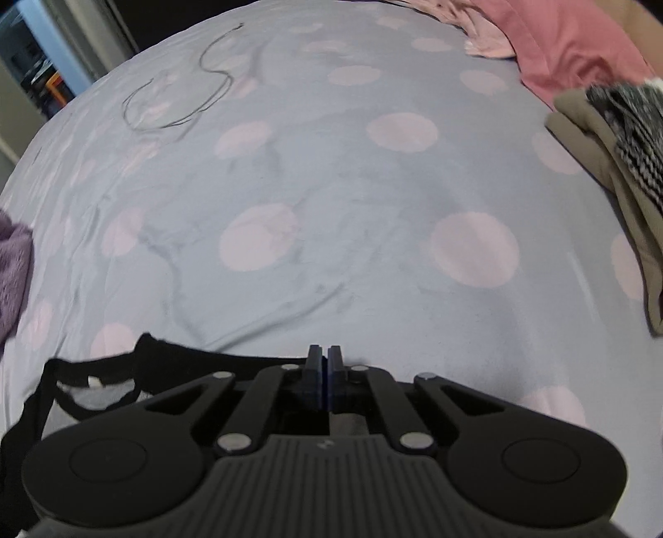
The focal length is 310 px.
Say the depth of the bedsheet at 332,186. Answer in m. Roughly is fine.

Approximately 0.28 m.

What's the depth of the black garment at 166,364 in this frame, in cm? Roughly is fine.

That's 22 cm.

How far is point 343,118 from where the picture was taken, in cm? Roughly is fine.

32 cm.

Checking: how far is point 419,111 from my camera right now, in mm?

It's about 309 mm away.

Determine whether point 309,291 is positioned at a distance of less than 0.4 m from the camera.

yes

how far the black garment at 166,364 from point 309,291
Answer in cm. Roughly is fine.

Straight line: 13 cm.

